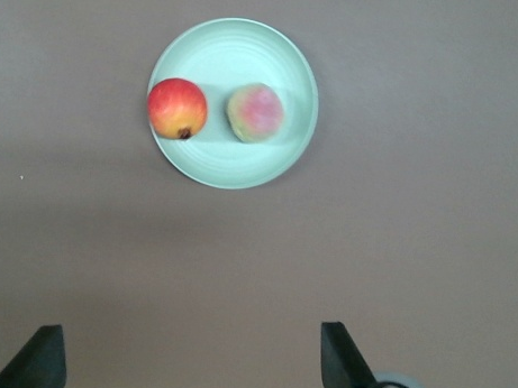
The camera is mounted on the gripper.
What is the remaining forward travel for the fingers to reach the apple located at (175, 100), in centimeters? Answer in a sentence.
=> The along-axis distance from the fingertips to the apple located at (175, 100) works out to 36.1 centimeters.
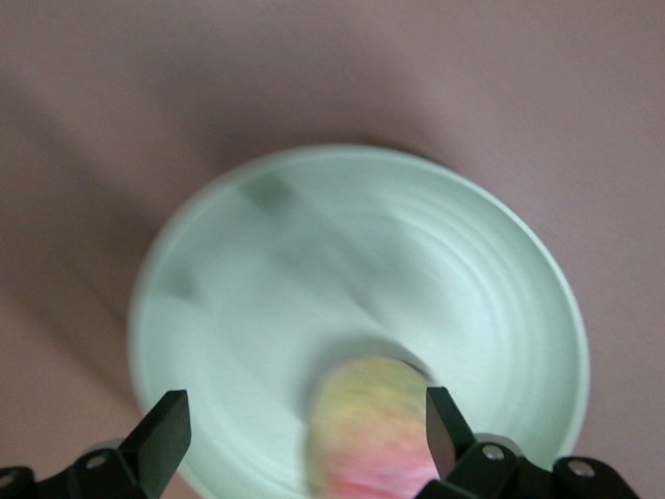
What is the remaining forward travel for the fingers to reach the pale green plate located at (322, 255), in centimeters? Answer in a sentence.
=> The along-axis distance from the fingertips to the pale green plate located at (322, 255) works out to 4.7 centimeters.
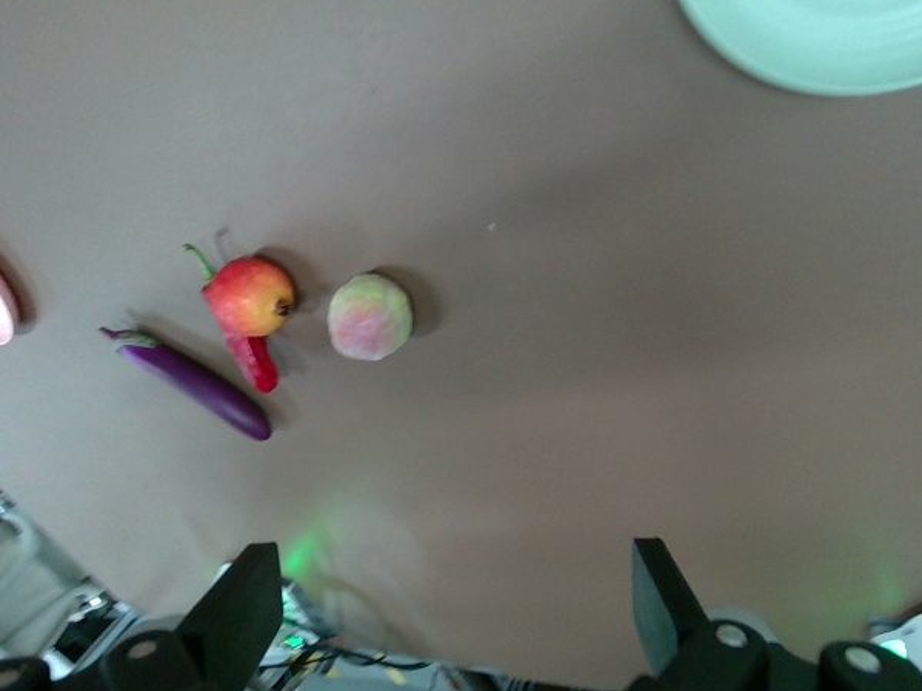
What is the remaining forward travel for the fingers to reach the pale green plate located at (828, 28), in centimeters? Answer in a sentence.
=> The along-axis distance from the fingertips to the pale green plate located at (828, 28) works out to 18.9 centimeters.
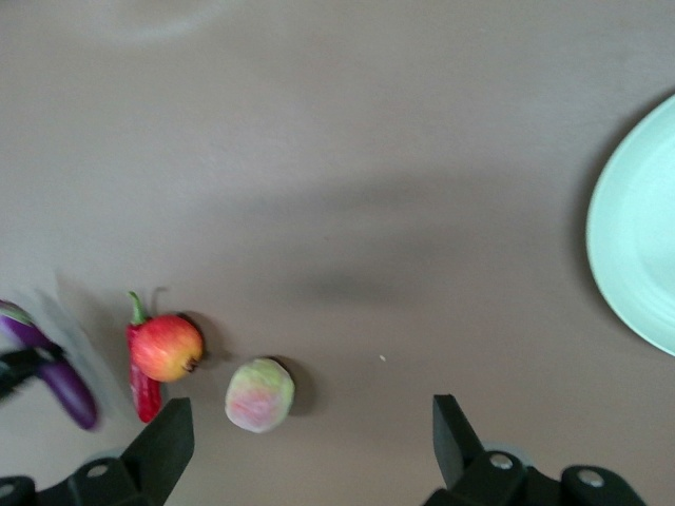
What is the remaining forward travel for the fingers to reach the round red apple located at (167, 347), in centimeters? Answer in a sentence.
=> The along-axis distance from the fingertips to the round red apple located at (167, 347) works out to 29.9 centimeters.
